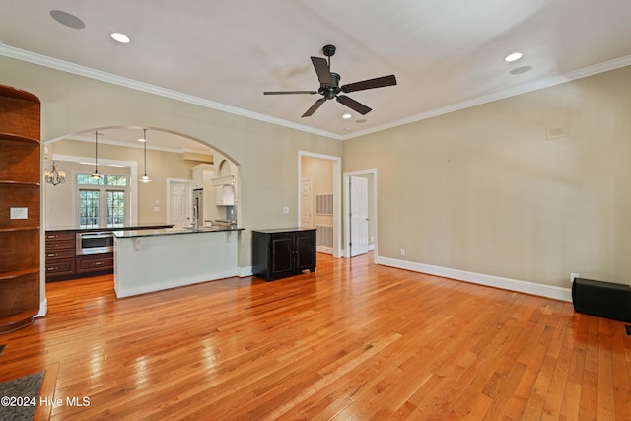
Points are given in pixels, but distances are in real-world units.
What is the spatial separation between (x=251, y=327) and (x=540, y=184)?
14.5 ft

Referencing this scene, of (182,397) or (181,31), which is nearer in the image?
(182,397)

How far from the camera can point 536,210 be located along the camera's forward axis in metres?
3.94

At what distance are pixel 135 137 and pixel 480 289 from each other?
321 inches

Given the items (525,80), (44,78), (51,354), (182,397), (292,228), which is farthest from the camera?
(292,228)

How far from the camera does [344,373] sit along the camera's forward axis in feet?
7.06

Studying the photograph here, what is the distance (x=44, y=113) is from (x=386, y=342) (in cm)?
470

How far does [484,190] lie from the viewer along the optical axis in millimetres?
4480

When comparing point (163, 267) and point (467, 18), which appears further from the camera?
point (163, 267)

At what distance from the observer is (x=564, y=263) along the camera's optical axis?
12.3 ft

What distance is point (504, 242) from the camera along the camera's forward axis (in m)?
4.27

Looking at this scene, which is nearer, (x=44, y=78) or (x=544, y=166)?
(x=44, y=78)

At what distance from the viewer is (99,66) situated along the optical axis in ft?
11.1

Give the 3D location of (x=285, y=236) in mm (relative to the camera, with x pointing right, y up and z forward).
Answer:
(-557, -475, 4957)

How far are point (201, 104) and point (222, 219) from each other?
3767 millimetres

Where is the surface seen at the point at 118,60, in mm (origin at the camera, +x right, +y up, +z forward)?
(-2397, 1826, 3260)

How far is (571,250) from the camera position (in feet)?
12.1

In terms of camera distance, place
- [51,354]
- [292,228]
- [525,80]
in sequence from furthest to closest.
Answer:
[292,228]
[525,80]
[51,354]

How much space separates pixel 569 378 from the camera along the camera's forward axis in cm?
209

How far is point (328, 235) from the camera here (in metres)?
7.36

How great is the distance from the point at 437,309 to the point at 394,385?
178cm

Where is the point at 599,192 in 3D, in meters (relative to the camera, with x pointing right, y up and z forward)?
(3.69, 0.23, 3.47)

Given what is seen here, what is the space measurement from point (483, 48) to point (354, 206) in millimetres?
4439
